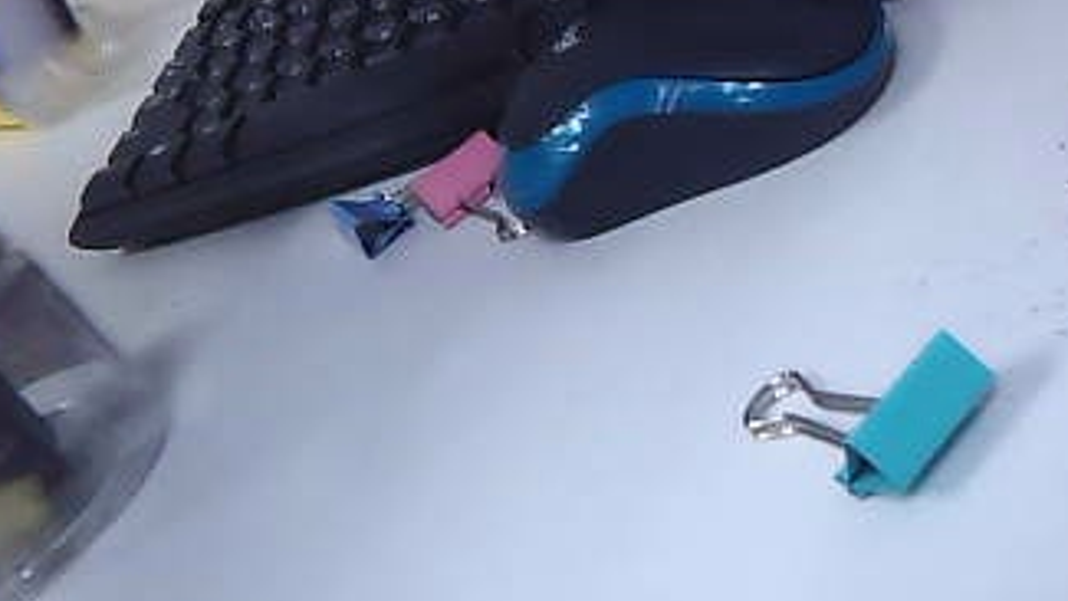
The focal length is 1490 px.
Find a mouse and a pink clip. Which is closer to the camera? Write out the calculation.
Mouse: at (685, 90), depth ≈ 32.5 cm
Pink clip: at (458, 182), depth ≈ 40.3 cm
Compare the depths: 32.5 < 40.3
Answer: mouse
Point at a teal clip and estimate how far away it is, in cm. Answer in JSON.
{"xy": [888, 451], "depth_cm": 23.0}
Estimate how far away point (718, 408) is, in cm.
27.8
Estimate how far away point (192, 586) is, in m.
0.326
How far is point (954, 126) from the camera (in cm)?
31.2
